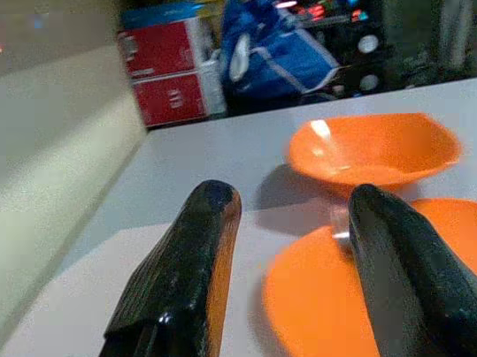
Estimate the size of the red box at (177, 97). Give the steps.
True size ≈ 14.3 cm
Edges: (139, 104), (202, 94)
Size in the image = √((202 - 139)² + (104 - 94)²) = 64 px
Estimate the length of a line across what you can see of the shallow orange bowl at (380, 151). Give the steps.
True size ≈ 17.6 cm
Edges: (290, 163), (458, 141)
Size in the image = √((458 - 290)² + (163 - 141)²) = 169 px
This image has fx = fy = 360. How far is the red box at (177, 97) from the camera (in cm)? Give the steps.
Distance from the camera = focal length × true size / size in the image = 360 × 14.3 / 64 = 80.4 cm
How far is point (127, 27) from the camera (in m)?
0.786
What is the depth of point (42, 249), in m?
0.423
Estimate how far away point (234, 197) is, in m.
0.092
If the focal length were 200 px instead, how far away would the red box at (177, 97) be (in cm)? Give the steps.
Distance from the camera = focal length × true size / size in the image = 200 × 14.3 / 64 = 44.7 cm
